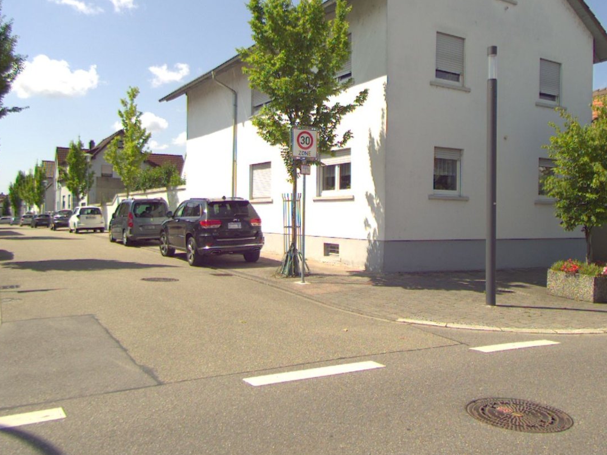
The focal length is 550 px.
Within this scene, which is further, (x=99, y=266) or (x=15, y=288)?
(x=99, y=266)

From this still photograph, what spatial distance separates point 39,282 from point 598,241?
1650cm

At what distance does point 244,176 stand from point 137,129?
35.7ft

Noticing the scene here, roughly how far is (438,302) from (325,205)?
18.9ft

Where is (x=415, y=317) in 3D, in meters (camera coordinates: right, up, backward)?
(1.79, -1.37, -8.83)

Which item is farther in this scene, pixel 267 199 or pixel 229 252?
pixel 267 199

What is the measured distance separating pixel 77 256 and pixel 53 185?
57050mm

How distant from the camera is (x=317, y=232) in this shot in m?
15.5

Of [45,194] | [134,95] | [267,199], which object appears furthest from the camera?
[45,194]

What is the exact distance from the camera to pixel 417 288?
11306 mm

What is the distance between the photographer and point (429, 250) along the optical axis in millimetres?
14075

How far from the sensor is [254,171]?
63.0 feet

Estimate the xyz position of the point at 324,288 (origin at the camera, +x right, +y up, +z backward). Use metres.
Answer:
(0.42, -1.21, -11.31)

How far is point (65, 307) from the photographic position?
8.28 meters

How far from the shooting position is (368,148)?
44.4ft

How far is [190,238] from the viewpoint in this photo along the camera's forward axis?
562 inches

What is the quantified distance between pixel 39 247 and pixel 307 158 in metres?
11.7

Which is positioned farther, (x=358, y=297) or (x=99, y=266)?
(x=99, y=266)

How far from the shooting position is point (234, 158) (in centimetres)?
2031

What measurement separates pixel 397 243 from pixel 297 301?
4504mm

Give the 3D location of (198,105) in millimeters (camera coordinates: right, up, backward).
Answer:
(-4535, 5083, -23602)

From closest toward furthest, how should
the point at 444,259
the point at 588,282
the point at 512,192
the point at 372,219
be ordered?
the point at 588,282, the point at 372,219, the point at 444,259, the point at 512,192

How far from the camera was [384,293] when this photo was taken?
34.9ft
